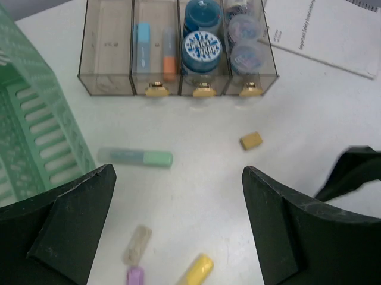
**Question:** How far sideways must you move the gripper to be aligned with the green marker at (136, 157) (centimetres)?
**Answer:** 7.5 cm left, approximately.

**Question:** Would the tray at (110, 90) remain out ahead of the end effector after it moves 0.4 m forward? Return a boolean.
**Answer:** false

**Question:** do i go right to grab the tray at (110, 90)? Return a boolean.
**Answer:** false

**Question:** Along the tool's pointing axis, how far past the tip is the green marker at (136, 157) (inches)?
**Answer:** That'd be 5.4 in.

